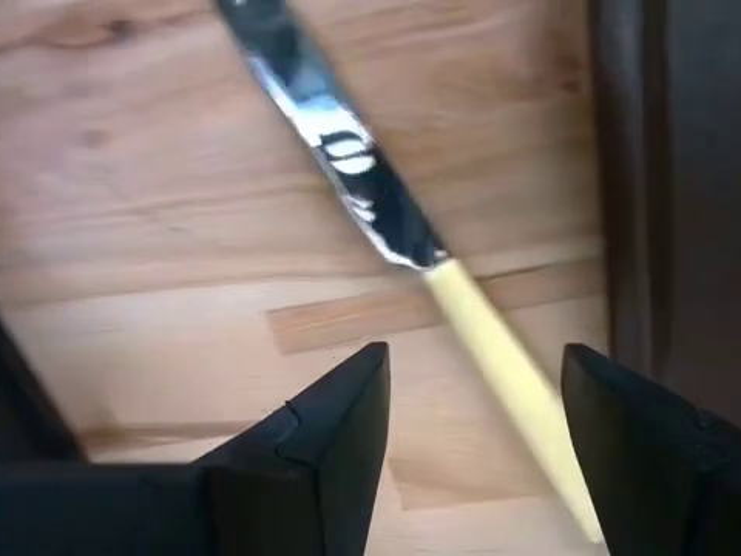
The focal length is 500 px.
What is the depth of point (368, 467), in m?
0.085
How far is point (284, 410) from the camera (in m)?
0.074
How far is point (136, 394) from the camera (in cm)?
16.4
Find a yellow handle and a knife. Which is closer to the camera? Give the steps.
Yellow handle: at (521, 386), depth ~ 15.2 cm
Knife: at (284, 56), depth ~ 11.9 cm
Compare the depths: 11.9 < 15.2
Closer to the camera: knife
